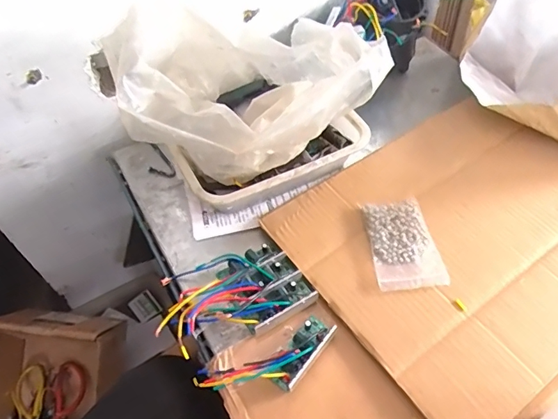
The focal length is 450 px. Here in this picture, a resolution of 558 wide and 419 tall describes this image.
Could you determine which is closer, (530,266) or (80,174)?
(530,266)

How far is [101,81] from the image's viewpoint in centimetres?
64.8

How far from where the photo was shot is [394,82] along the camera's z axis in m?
0.777

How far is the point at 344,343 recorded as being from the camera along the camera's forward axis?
1.590 ft

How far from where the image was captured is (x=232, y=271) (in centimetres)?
53.2

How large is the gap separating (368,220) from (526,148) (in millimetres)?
262

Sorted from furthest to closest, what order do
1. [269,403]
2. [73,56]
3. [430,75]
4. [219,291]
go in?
1. [430,75]
2. [73,56]
3. [219,291]
4. [269,403]

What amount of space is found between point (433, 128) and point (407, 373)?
0.341m

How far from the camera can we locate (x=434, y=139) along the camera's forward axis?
0.625 metres

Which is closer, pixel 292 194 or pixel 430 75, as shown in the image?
pixel 292 194

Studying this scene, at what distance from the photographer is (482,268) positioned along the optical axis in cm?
52.6

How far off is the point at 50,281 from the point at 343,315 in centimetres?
59.5

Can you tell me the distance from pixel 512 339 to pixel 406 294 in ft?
0.386

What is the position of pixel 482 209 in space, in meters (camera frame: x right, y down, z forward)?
(0.252, 0.000, 0.563)

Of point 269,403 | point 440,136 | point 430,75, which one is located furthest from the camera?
point 430,75

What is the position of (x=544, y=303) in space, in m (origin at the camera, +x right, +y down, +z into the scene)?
(0.294, 0.104, 0.503)

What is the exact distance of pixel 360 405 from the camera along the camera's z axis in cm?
45.4

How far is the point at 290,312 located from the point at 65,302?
1.934 feet

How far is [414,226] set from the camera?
1.820 ft

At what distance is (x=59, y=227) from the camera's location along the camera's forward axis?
749 mm

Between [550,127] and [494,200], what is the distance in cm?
14.1

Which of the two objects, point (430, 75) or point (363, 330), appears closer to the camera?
point (363, 330)

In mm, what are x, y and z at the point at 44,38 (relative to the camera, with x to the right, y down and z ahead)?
(-239, -175, 464)
